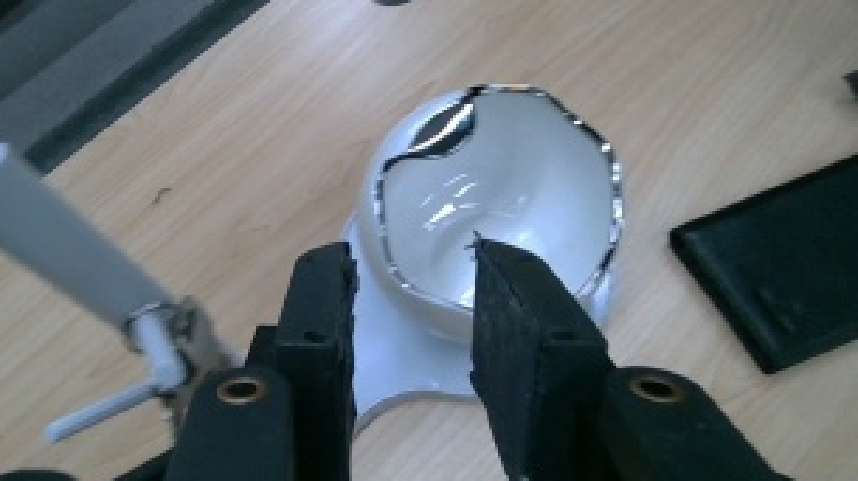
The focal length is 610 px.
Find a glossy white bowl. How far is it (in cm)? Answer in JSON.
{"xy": [493, 167], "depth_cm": 36.4}
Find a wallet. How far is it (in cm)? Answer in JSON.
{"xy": [817, 260], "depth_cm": 32.8}
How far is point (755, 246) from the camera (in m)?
0.338
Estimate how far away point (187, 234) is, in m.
0.433
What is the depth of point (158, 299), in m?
0.191
